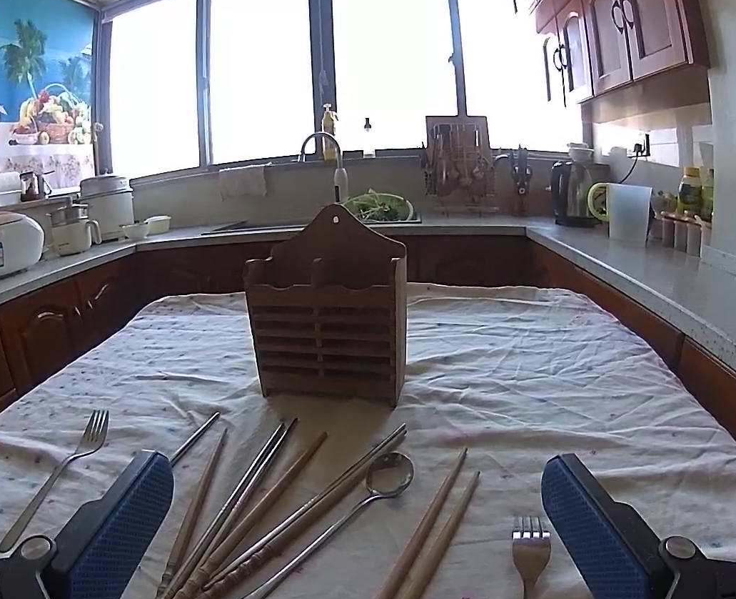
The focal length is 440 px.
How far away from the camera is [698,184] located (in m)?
1.01

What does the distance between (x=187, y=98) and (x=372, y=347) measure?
2260mm

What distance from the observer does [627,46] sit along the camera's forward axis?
944 mm

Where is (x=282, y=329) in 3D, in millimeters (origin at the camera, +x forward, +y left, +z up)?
(417, 82, -29)

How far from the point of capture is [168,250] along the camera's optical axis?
1516 mm

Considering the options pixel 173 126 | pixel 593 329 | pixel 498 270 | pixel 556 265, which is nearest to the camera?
pixel 593 329

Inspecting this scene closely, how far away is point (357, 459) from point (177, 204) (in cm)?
205.4

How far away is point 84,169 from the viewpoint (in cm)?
201.8

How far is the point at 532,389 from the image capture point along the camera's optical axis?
423 millimetres

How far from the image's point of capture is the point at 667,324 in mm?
535

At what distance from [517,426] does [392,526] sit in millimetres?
158

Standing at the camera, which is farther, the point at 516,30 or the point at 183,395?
the point at 516,30

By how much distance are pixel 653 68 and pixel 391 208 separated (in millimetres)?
1082

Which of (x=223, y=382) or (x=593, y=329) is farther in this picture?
(x=593, y=329)

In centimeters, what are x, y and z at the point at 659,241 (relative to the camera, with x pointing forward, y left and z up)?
(107.8, -85.2, 18.0)

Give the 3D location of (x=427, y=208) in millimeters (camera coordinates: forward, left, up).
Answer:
(1836, -255, 388)

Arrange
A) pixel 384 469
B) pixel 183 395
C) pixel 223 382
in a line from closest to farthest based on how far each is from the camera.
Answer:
pixel 384 469 → pixel 183 395 → pixel 223 382

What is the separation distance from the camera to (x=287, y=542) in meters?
0.24

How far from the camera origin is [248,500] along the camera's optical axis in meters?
0.28

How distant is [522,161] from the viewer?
1.66 metres

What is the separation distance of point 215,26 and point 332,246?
88.92 inches

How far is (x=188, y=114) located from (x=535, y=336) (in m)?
2.22

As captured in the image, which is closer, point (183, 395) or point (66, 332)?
point (183, 395)
